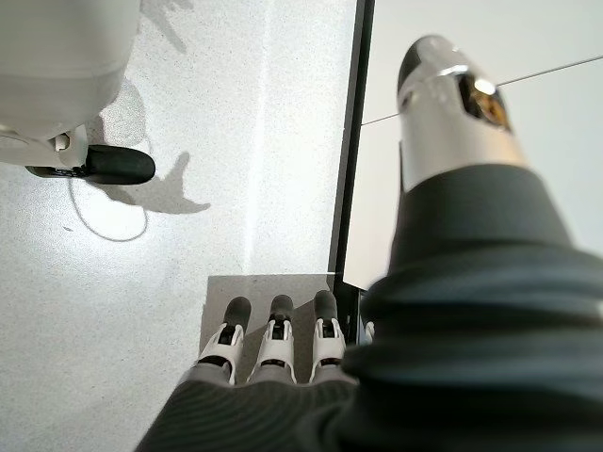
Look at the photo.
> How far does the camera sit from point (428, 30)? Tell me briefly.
Depth: 23.0 inches.
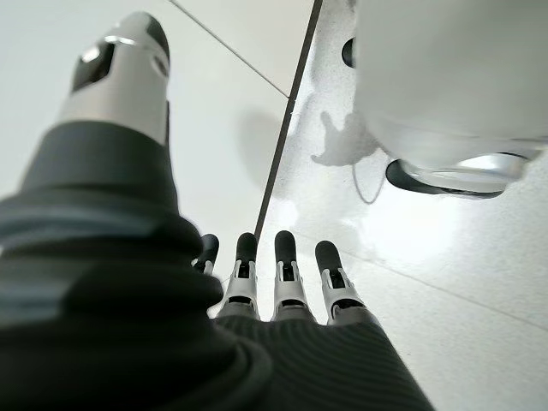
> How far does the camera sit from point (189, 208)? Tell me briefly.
Depth: 16.4 inches.
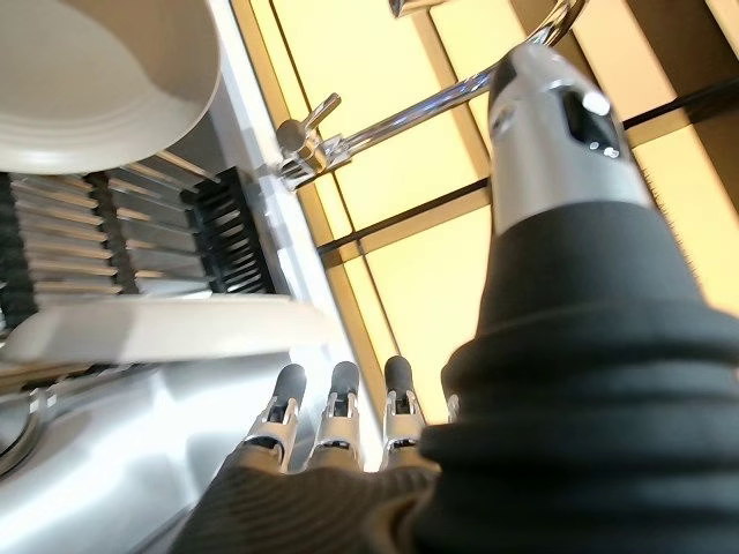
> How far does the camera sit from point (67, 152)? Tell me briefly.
Depth: 10.2 inches.
